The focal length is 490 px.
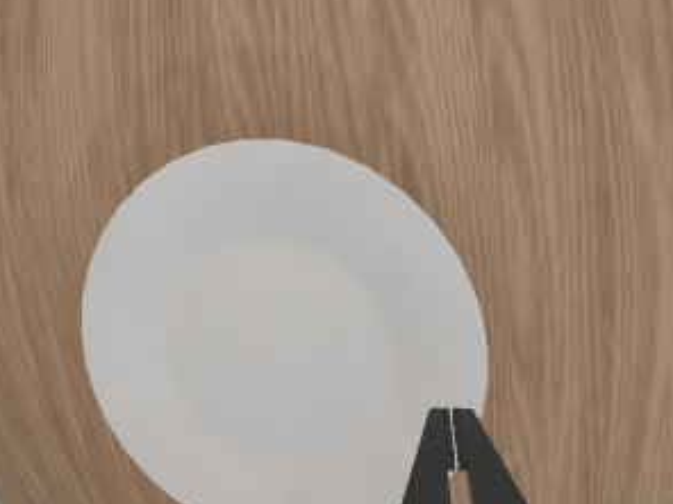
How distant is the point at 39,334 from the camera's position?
0.953 feet

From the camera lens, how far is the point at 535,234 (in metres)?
0.22

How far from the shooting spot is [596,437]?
0.23 m

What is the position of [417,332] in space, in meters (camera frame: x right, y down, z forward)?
(0.039, 0.039, 0.232)

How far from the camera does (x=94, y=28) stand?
0.824ft

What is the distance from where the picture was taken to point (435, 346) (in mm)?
228

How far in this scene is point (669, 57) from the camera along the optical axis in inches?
7.72

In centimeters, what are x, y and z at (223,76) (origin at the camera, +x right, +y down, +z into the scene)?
(-6.0, -9.1, 24.1)

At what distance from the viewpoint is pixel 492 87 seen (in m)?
0.22

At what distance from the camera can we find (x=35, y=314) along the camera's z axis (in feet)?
0.95
